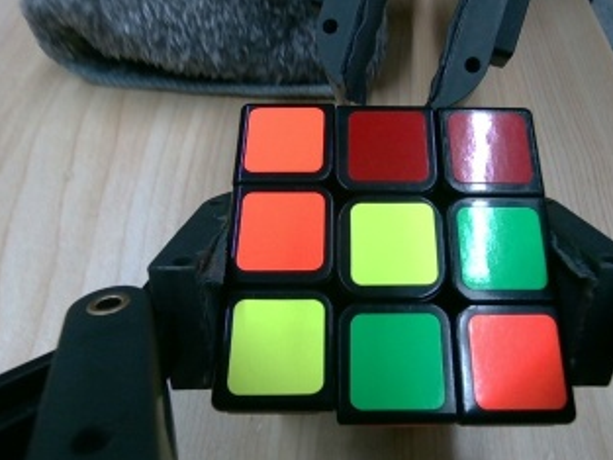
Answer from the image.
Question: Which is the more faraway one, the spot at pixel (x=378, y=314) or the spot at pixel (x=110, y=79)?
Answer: The spot at pixel (x=110, y=79).

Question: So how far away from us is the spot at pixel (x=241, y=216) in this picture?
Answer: Approx. 72 mm.

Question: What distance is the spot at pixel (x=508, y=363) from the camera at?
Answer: Approx. 59 mm.

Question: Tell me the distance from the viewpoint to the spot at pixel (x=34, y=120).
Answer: Approx. 183 mm.

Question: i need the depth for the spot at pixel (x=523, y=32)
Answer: Approx. 210 mm.

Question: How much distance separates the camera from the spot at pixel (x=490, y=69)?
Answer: Approx. 195 mm.

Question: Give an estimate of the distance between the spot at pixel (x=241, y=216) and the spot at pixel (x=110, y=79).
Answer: Approx. 150 mm.

